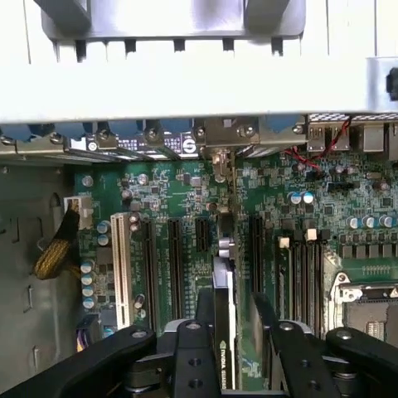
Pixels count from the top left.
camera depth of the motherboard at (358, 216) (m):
0.248
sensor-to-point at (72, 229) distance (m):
0.197
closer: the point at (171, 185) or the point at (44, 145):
point at (44, 145)
